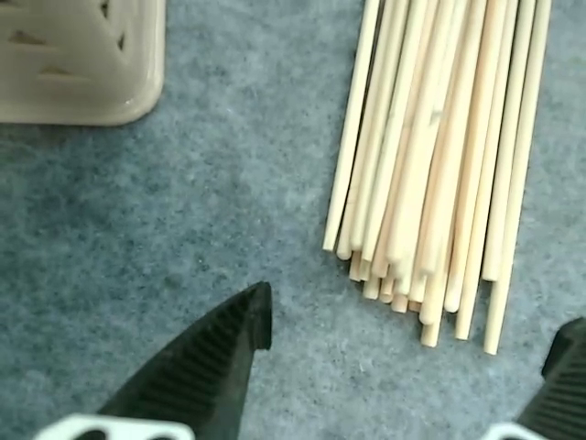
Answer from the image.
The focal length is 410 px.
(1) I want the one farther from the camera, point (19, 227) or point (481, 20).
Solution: Point (481, 20)
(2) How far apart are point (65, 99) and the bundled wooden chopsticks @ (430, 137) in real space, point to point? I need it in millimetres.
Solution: ~125 mm
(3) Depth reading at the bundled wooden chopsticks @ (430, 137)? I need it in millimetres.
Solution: ~147 mm
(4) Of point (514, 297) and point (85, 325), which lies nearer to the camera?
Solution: Point (85, 325)
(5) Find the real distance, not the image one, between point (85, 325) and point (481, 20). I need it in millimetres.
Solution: ~181 mm
